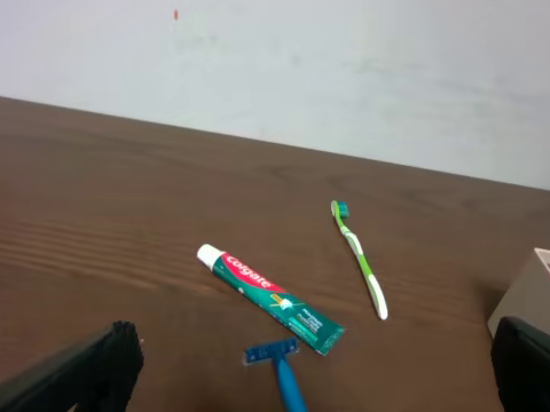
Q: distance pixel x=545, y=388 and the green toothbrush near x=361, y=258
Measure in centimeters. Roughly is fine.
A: They're about 31 cm apart.
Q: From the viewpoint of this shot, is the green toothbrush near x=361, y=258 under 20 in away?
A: Yes
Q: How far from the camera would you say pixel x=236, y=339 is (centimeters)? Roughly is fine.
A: Estimated at 29 cm.
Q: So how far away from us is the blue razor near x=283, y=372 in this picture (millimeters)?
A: The camera is 250 mm from the blue razor near x=283, y=372.
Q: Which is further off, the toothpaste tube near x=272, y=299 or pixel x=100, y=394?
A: That would be the toothpaste tube near x=272, y=299.
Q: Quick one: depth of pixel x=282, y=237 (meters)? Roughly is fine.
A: It's 0.41 m away.
